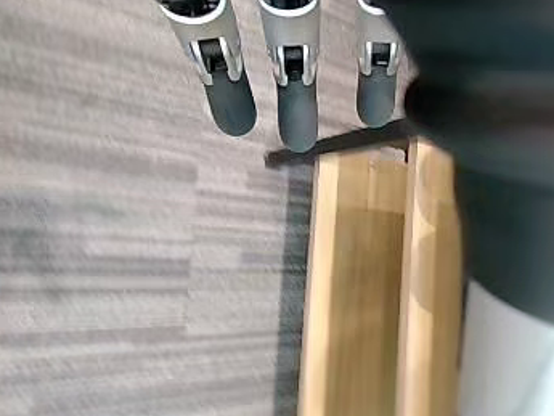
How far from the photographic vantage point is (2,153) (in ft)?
1.740

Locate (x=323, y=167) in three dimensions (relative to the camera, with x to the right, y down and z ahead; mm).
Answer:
(60, -52, 610)

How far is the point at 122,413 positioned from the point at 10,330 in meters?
0.158

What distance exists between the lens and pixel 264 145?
697 millimetres

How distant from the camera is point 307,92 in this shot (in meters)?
0.157

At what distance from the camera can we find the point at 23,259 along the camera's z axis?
537mm

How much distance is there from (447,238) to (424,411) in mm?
165

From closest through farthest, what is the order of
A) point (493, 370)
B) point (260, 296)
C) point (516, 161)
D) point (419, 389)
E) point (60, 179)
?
point (516, 161), point (493, 370), point (419, 389), point (60, 179), point (260, 296)

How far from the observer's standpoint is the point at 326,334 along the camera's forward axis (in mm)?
610

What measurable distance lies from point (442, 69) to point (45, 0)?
60.6 cm

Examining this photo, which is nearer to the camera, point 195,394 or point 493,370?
point 493,370

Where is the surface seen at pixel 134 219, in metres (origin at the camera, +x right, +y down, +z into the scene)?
(-0.169, 0.012, 0.597)

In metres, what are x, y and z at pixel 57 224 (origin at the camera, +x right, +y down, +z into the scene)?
(-0.238, 0.017, 0.554)

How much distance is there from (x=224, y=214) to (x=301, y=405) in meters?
0.264

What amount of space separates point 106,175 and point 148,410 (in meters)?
0.284

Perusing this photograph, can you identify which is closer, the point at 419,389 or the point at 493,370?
the point at 493,370

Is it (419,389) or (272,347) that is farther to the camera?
(272,347)

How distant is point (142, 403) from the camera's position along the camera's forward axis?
1.950ft

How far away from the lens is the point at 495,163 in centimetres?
5.4

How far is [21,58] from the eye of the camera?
1.779 ft

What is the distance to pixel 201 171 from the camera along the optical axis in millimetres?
644

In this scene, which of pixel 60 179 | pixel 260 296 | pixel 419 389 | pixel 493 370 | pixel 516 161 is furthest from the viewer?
pixel 260 296

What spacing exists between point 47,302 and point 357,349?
373 millimetres
